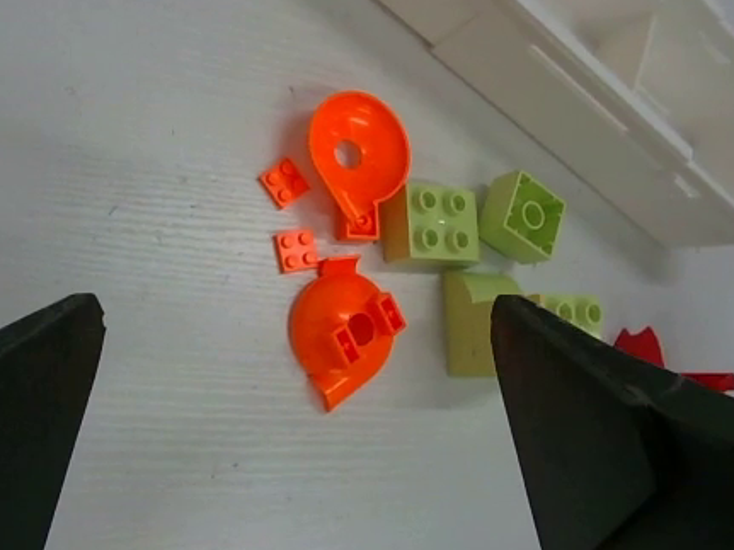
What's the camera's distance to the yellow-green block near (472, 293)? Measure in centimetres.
Maybe 28.5 cm.
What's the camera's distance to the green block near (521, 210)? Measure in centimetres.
Maybe 30.3 cm.
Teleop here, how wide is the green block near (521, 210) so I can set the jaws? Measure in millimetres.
About 38 mm, judging by the image.
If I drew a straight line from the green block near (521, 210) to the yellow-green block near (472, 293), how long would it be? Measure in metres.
They're about 0.048 m apart.
